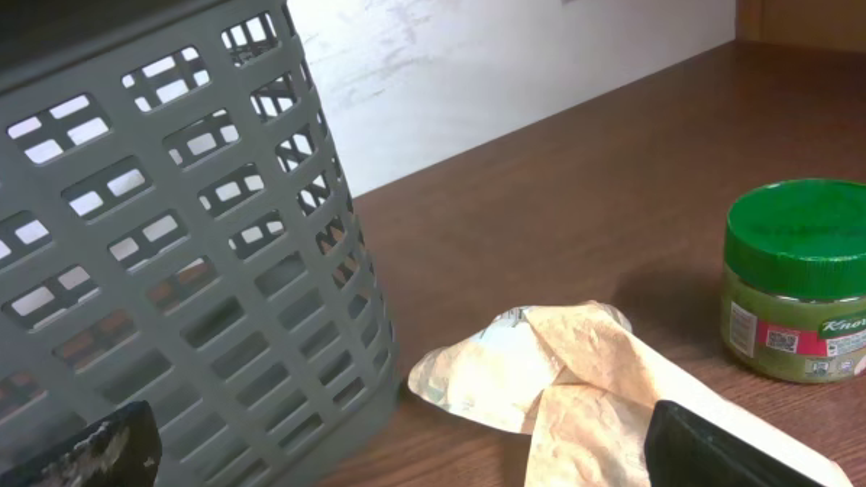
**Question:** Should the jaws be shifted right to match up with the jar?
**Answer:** yes

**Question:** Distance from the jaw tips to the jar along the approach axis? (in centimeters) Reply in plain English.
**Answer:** The forward distance from the fingertips along the gripper's axis to the jar is 11.9cm.

